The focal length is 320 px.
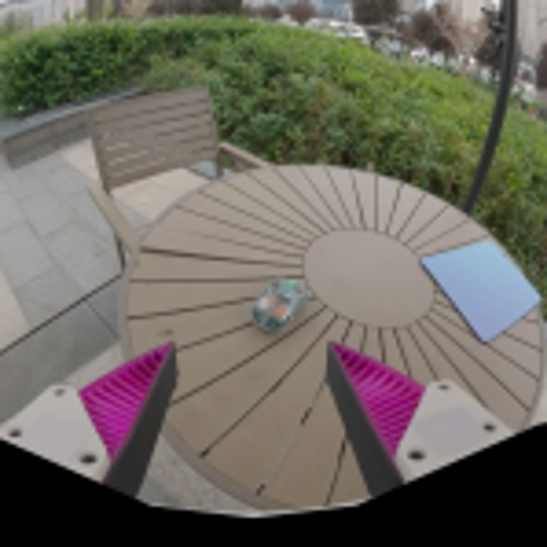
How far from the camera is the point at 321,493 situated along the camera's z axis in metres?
0.28

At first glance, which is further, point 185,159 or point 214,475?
point 185,159

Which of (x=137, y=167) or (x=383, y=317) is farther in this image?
(x=137, y=167)

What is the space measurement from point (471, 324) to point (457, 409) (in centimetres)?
45.8

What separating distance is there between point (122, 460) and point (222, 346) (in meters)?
0.33

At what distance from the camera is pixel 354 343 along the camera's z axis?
429mm

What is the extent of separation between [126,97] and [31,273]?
2.20m

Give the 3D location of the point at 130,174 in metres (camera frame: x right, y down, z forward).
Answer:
(-0.483, -0.324, 0.970)

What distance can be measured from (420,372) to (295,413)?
18.5 cm

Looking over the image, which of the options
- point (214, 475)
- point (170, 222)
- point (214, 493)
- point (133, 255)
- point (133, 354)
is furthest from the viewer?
point (214, 493)

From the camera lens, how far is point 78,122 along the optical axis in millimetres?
2386

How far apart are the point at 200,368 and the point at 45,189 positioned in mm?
2339

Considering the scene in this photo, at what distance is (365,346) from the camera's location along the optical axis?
0.43m

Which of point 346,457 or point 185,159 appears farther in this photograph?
point 185,159

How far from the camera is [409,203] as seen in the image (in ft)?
2.40

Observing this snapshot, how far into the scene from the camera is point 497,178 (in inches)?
58.48

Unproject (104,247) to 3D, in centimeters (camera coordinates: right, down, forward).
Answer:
(-93.6, -11.9, 161.3)

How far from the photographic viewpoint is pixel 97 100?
98.09 inches

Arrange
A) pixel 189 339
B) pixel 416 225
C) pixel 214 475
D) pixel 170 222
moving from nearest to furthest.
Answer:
pixel 214 475
pixel 189 339
pixel 170 222
pixel 416 225

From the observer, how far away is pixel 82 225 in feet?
5.58

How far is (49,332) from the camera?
117.6 cm

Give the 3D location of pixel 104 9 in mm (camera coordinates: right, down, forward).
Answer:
(-2316, -3550, 2785)

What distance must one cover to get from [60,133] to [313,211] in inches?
112.27
